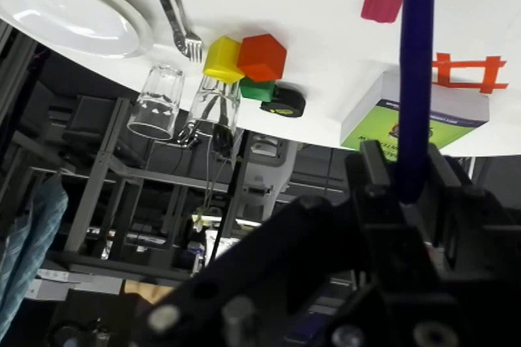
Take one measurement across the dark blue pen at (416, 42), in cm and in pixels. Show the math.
Physical span ≈ 1.0 cm
Endpoints: (400, 42), (433, 44)
Span in the image = √((433 − 400)² + (44 − 42)²) = 33 px
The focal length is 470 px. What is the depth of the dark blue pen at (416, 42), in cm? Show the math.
Depth = focal length × physical span / span in the image = 470 × 1.0 / 33 = 14.2 cm
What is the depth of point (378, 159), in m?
0.151
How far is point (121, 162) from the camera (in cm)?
328.6
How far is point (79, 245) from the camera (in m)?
2.795
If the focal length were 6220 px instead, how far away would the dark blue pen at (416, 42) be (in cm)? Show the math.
Depth = focal length × physical span / span in the image = 6220 × 1.0 / 33 = 188.5 cm
